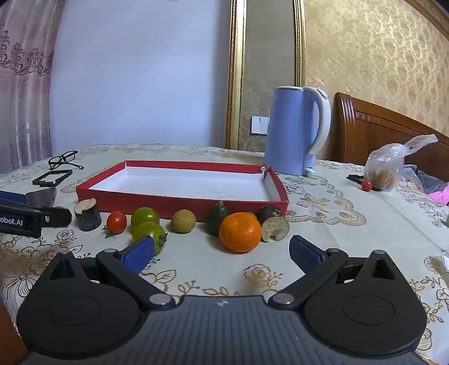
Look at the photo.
(1) Measured horizontally, which side edge of the photo is a shorter distance from the green tomato located at (x=148, y=228): right or left?
Solution: left
(2) Treating the image as a 2D array with row 0 at the bottom, is the blue kettle in a higher-numbered row than the orange located at (x=240, y=230)?
Solution: yes
(3) If the orange located at (x=240, y=230) started tipping sideways toward the green tomato located at (x=148, y=228), which side of the orange located at (x=240, y=230), left or right as the camera sees it, would need a brace?
Solution: left
(4) To stop the small red tomato located at (x=367, y=185) from being pushed sideways into the blue kettle, which side of the small red tomato located at (x=367, y=185) should a stopper go on, right or left, as the camera sees it?
Solution: left
(5) If the small red tomato located at (x=367, y=185) were packed so it is in the same image column as the blue kettle, would that mean pushing it right?
Solution: no
(6) If you rotated this photo by 180 degrees, would the blue kettle be the lower of the two, compared with the orange located at (x=240, y=230)?
Solution: yes
